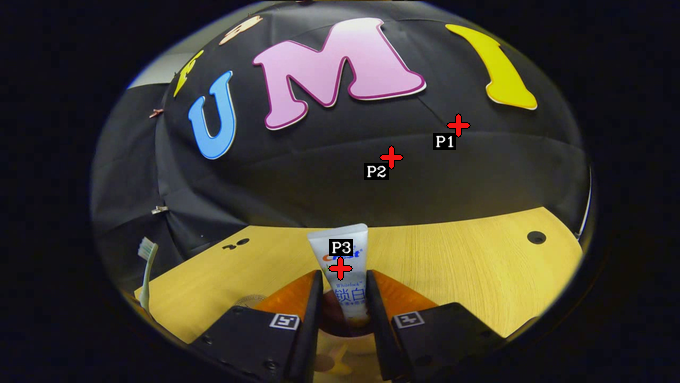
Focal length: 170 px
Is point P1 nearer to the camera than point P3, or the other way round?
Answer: point P3
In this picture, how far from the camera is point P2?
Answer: 32.8 cm
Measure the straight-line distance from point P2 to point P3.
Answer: 28.2 cm
